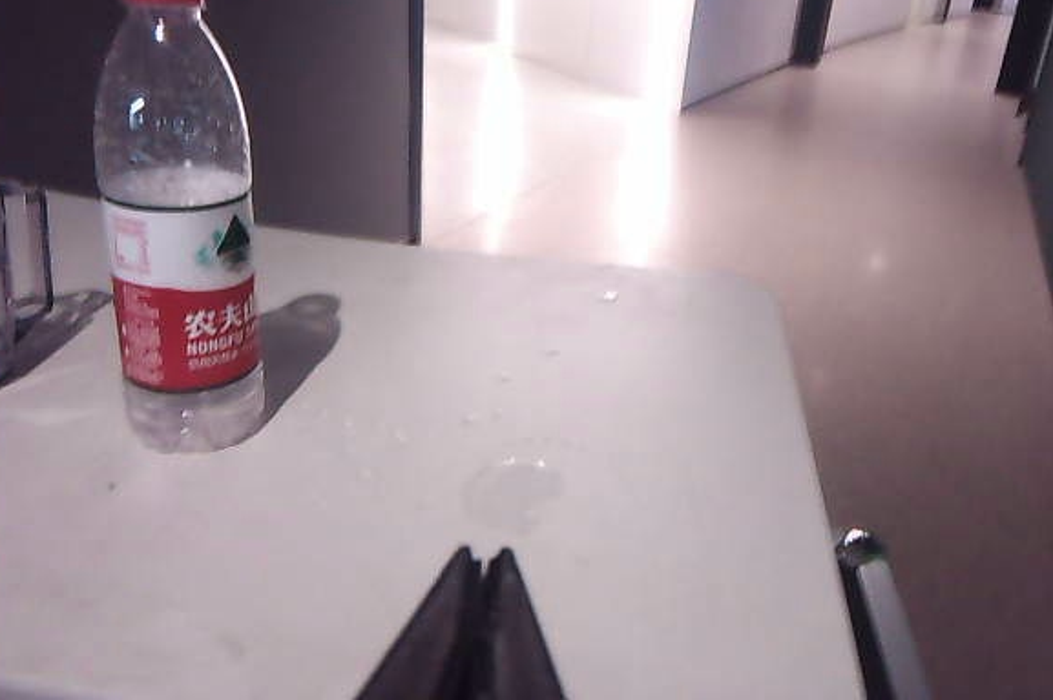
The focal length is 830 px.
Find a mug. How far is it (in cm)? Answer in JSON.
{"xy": [22, 299], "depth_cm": 50.5}
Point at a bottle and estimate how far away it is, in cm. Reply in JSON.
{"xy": [172, 161], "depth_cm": 36.1}
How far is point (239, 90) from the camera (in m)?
2.079
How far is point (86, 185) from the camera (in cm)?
169.8
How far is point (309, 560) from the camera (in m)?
0.352
